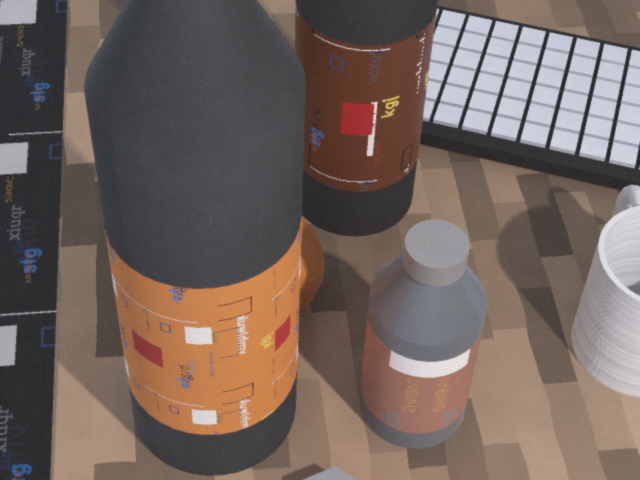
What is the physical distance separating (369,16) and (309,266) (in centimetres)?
14.0

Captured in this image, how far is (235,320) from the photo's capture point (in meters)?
0.543

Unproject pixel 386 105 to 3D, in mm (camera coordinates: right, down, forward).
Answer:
(36, -73, 671)

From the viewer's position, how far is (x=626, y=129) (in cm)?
79.4

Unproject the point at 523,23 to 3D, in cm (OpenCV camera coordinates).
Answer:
(14.3, -15.2, 86.6)

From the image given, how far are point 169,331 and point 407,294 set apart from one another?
114 mm

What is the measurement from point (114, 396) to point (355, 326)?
0.141m

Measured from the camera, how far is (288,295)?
0.562 meters

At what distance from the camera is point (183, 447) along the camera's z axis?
2.038 ft

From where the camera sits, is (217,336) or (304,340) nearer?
(217,336)

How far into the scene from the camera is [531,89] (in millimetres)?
821

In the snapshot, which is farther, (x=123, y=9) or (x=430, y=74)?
(x=430, y=74)

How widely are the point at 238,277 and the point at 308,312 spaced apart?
193 millimetres

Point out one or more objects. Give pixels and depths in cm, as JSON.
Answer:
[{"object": "mug", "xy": [612, 303], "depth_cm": 64.1}]

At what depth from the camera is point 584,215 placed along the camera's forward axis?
0.767 metres

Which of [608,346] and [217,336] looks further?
[608,346]

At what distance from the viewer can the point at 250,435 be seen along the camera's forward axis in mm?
619

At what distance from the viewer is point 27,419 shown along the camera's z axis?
1.578 meters
